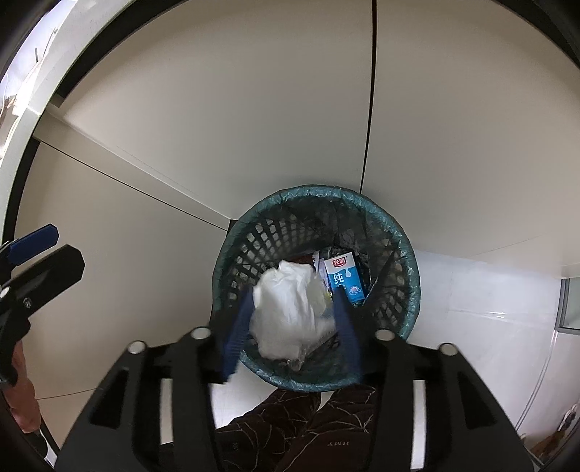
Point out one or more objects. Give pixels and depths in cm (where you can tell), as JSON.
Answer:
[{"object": "round mesh wastebasket", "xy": [315, 290]}, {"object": "crumpled white plastic bag", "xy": [286, 312]}, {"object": "dark green bag", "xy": [409, 275], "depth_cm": 25.3}, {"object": "pale floor", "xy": [489, 290]}]

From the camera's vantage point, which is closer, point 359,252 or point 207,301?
point 359,252

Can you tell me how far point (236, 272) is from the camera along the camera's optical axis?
33.5 cm

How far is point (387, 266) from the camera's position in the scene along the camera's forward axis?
298 millimetres

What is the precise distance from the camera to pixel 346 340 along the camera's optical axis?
0.278ft

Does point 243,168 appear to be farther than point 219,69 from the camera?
Yes

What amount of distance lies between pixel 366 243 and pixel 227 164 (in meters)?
0.24

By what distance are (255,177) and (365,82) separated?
249 millimetres

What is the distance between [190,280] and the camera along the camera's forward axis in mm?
620

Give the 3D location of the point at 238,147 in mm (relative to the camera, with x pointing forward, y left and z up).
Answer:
(249, 69, 108)

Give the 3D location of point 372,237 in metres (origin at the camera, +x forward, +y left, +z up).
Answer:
(0.305, -0.109, -0.002)

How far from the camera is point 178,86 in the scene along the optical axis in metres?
0.14

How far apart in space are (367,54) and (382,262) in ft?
0.90

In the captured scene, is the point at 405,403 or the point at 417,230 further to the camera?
the point at 417,230

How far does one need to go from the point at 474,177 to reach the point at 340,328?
0.21 metres

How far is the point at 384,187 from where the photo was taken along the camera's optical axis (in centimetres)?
27.4

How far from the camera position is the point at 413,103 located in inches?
4.81

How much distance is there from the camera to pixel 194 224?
59.7cm
